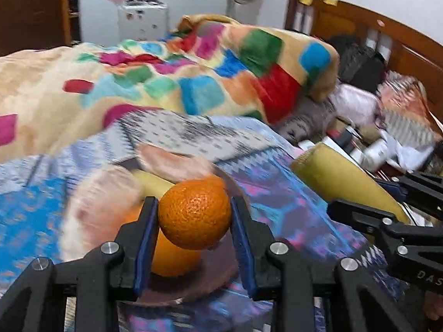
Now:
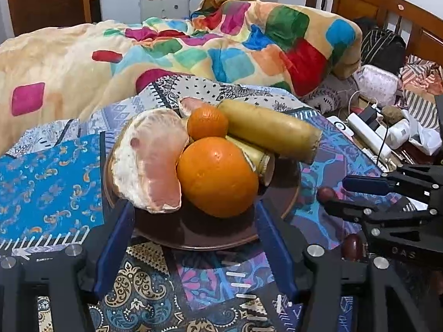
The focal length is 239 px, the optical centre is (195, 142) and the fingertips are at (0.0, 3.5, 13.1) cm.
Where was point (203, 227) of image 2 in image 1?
[155, 286]
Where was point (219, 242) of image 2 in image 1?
[169, 297]
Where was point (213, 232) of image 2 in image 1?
[163, 289]
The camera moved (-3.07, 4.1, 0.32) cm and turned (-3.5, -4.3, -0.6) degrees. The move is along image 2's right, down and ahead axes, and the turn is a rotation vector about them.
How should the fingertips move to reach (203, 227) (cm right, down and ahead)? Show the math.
Same point in image 1: (155, 286)
Lens distortion: too large to triangulate
Estimated depth ≈ 18.8 cm
Right of the camera ≈ 0.7 cm
Down from the camera ≈ 7.0 cm
From the fingertips = (right, down, depth) - fingertips = (0.7, 7.0, 18.8) - (0.0, 3.5, 13.1) = (0.7, 3.5, 5.7) cm
Would closing now pinch that exact spot? no
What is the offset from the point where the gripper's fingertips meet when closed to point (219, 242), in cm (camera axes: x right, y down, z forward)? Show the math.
Same point in image 1: (169, 297)
Lens distortion: too large to triangulate
Estimated depth ≈ 16.7 cm
Right of the camera ≈ 1.8 cm
Down from the camera ≈ 7.4 cm
From the fingertips = (right, down, depth) - fingertips = (1.8, 7.4, 16.7) - (0.0, 3.5, 13.1) = (1.8, 3.9, 3.6) cm
Would closing now pinch that exact spot? no
